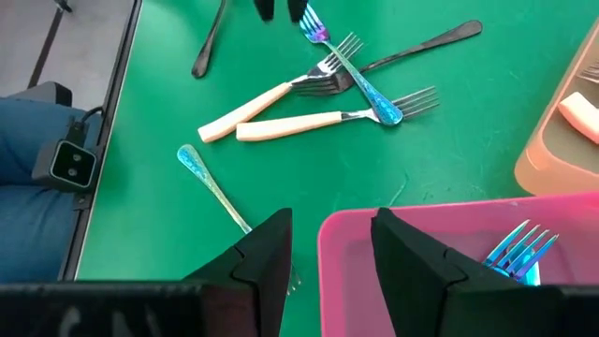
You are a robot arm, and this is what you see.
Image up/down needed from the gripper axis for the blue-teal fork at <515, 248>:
Down.
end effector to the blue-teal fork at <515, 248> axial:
8.4 cm.
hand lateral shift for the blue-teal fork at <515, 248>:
Right 13.9 cm.
